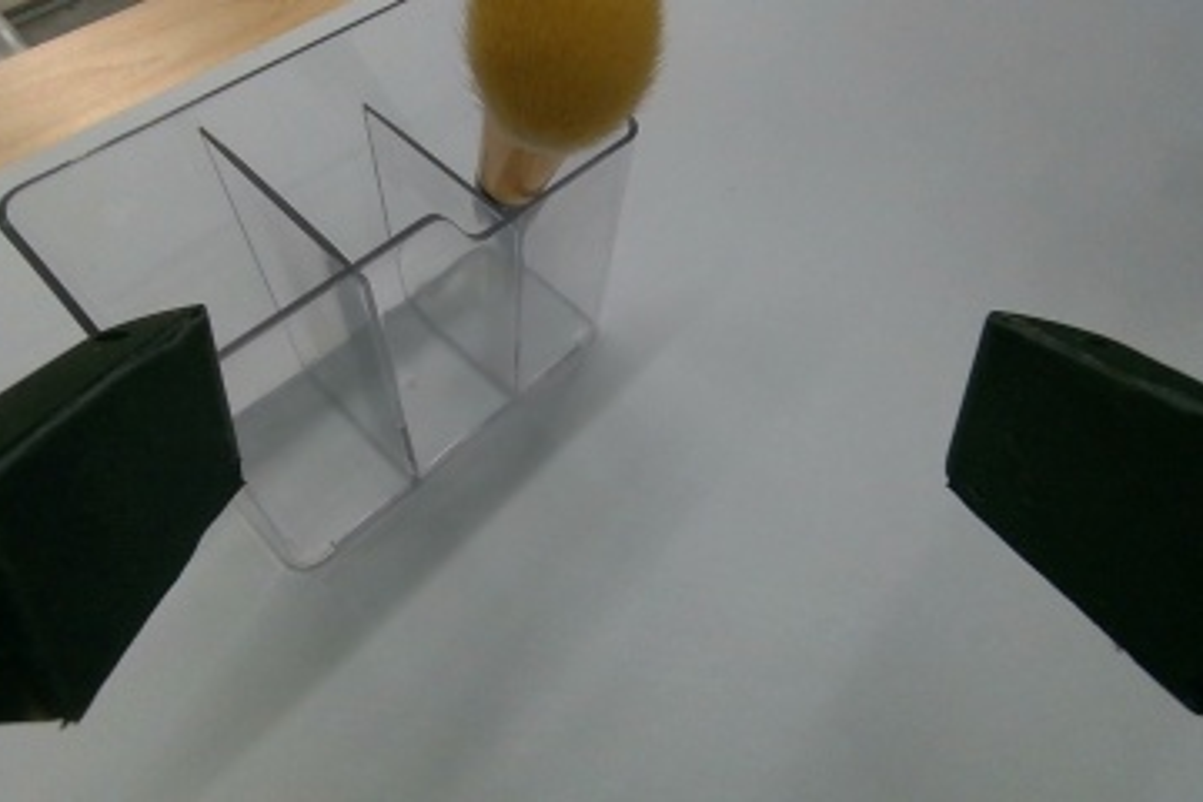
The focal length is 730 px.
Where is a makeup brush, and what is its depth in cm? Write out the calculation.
Location: (563, 55)
Edges: (482, 103), (639, 103)
Apparent size = 639 - 482 = 157 px
Physical size ~ 2.2 cm
Distance = focal length * physical size / apparent size = 730 * 2.2 / 157 = 10.2 cm
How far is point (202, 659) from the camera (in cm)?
19.3
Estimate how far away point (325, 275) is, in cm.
15.2
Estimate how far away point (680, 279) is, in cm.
26.7
